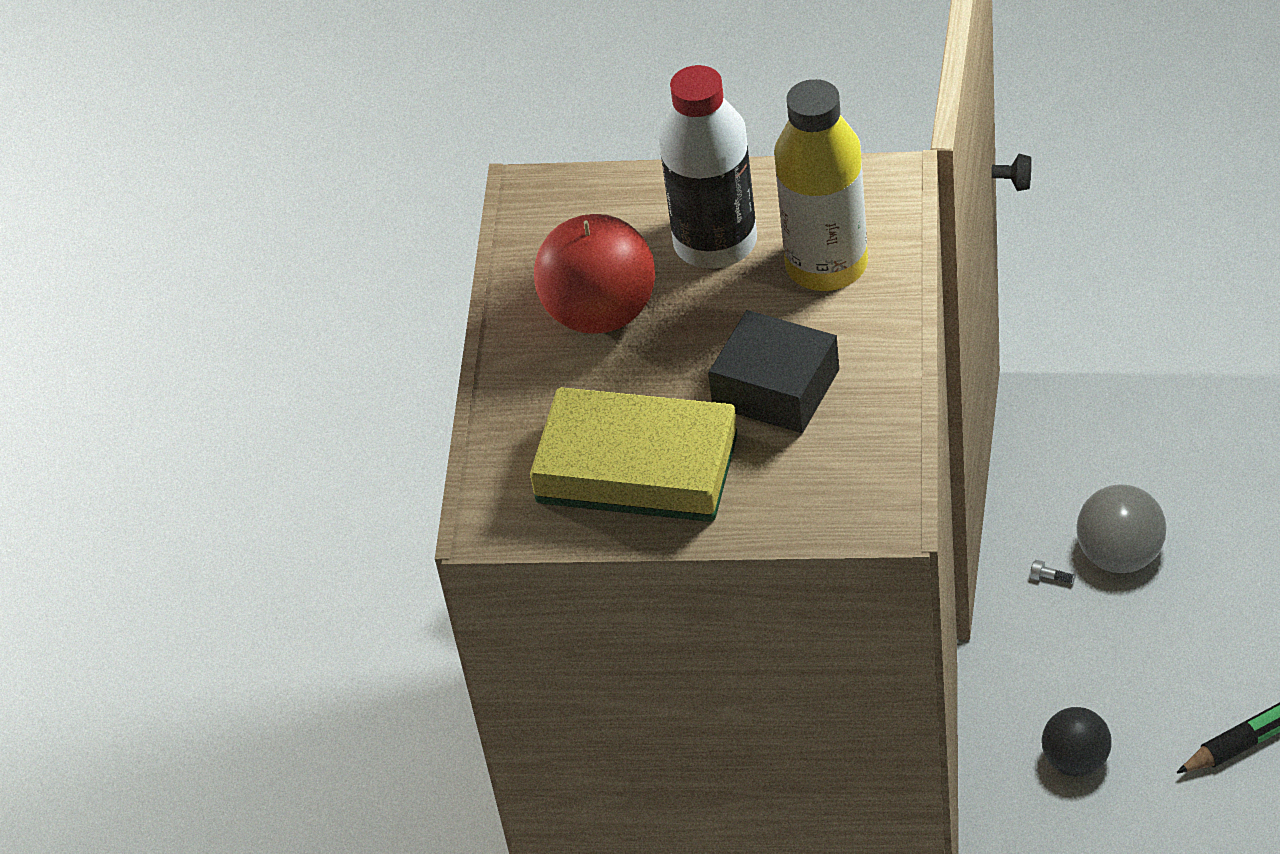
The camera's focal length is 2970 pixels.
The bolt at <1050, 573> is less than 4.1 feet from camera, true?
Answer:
no
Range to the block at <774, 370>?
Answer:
~5.5 feet
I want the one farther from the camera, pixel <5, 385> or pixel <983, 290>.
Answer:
pixel <5, 385>
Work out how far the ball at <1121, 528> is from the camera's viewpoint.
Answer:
~7.2 feet
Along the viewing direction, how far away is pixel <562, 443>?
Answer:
~5.5 feet
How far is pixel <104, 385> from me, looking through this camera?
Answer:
~8.1 feet
